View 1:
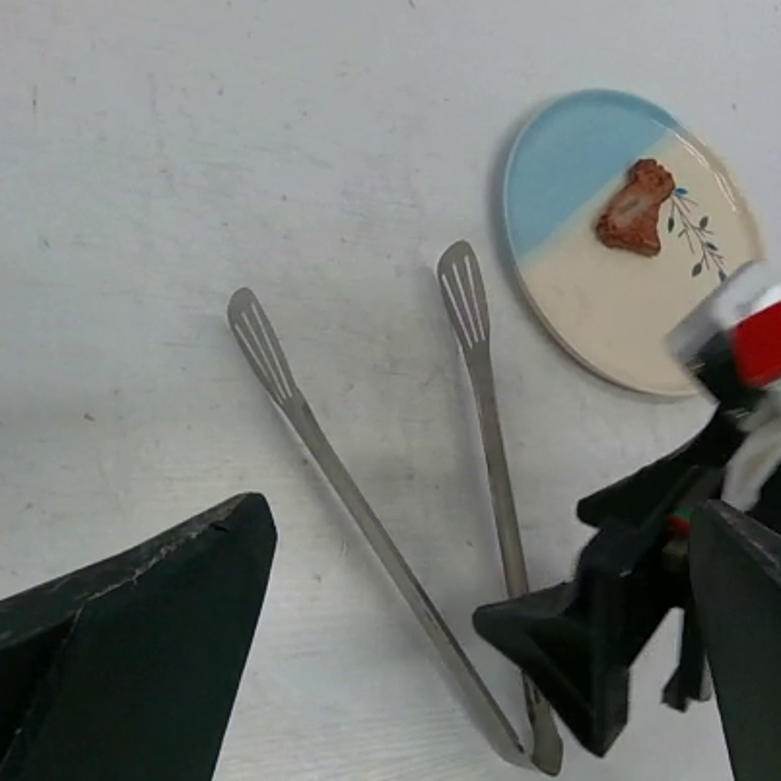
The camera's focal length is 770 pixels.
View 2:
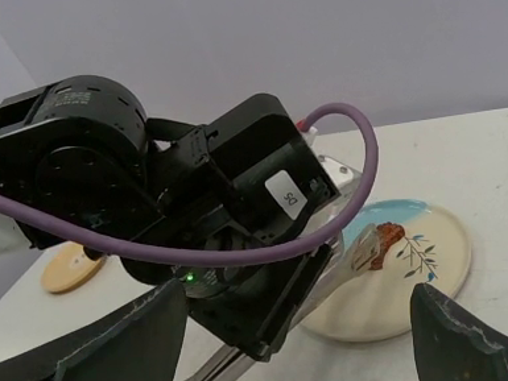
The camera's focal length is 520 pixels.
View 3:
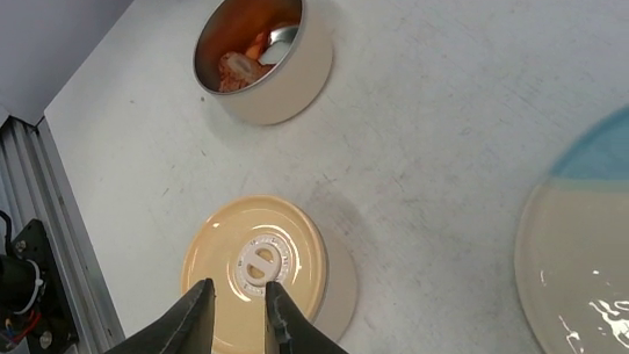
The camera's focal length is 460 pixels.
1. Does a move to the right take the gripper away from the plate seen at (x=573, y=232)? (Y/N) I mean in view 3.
N
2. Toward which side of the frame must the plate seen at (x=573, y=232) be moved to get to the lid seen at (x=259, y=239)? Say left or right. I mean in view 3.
left
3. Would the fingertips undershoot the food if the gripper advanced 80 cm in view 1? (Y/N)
N
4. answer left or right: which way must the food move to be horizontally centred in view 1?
left
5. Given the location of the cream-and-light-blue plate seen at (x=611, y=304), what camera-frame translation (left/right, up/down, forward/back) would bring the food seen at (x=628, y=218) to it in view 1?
left: 1.2 cm, down: 5.5 cm and back: 0.9 cm
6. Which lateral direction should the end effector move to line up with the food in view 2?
right
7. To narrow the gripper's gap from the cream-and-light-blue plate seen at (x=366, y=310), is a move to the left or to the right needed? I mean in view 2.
right
